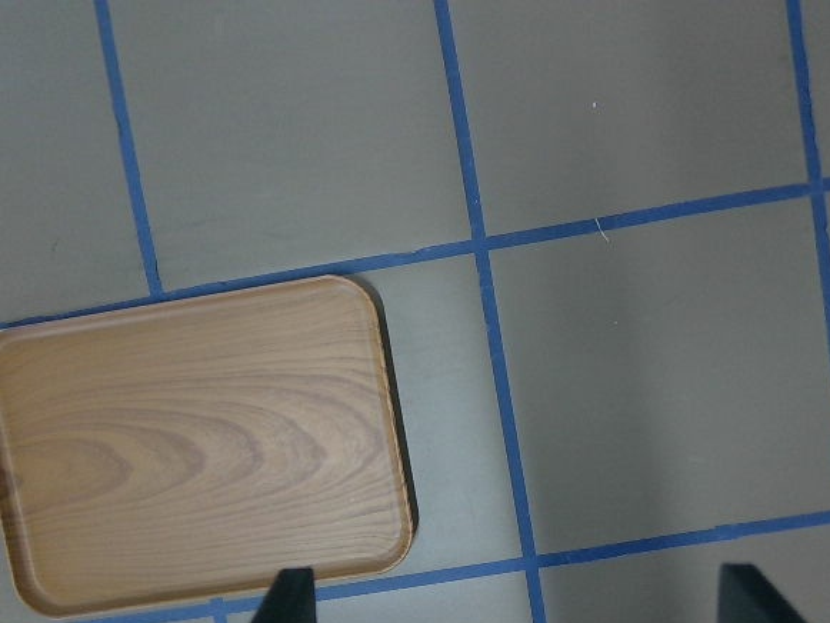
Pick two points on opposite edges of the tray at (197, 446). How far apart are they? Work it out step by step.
Real size ~ 22.4 cm
Opposite edges: (173, 302), (218, 593)
Size in pixels = sqrt((218 - 173)**2 + (593 - 302)**2) = 294 px
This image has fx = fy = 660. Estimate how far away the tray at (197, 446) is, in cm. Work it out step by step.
Depth = focal length * real size / size in pixels = 660 * 22.4 / 294 = 50.3 cm
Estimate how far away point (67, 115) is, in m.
0.485
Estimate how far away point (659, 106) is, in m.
0.472
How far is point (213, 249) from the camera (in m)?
0.489
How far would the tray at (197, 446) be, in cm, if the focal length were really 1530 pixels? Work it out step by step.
Depth = focal length * real size / size in pixels = 1530 * 22.4 / 294 = 116.6 cm
